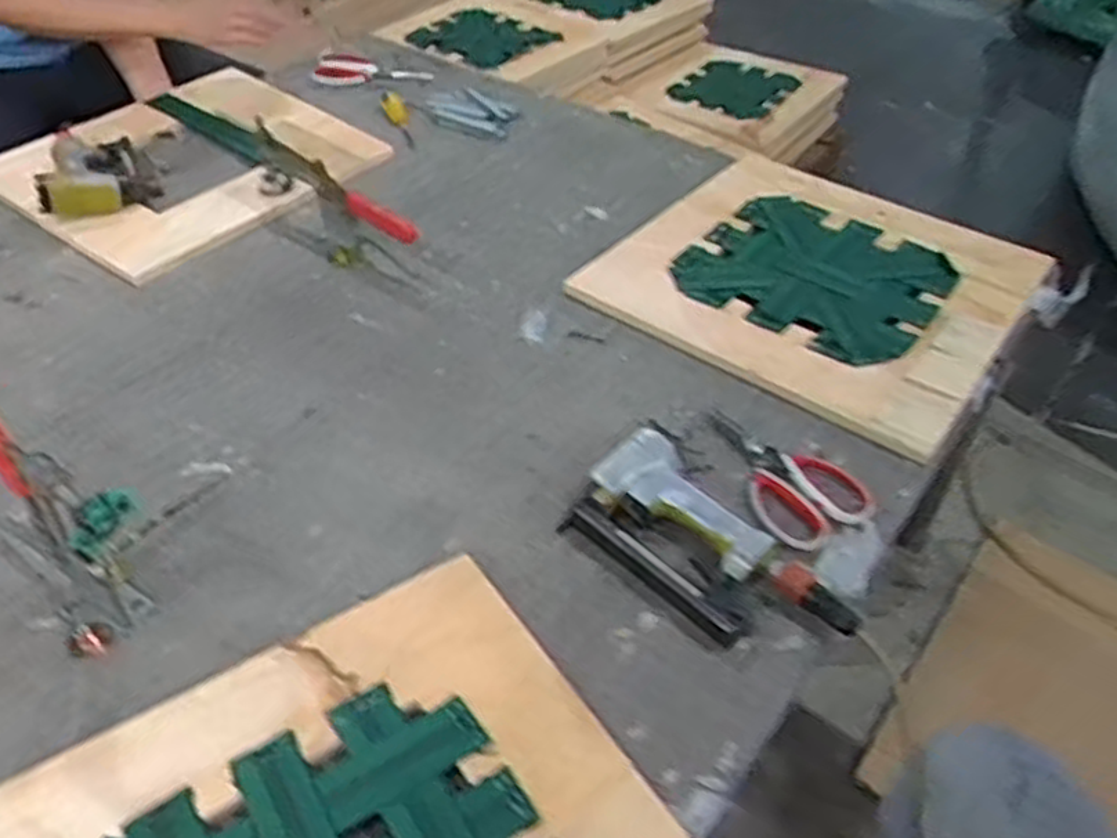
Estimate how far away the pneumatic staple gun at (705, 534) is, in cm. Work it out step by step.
Edges: (606, 456), (852, 633)
Real span ≈ 25.7 cm
Span in the image = √((852 − 606)² + (633 − 456)²) = 303 px
Focal length ≈ 900 px
Depth = focal length × real span / span in the image = 900 × 25.7 / 303 = 76.3 cm
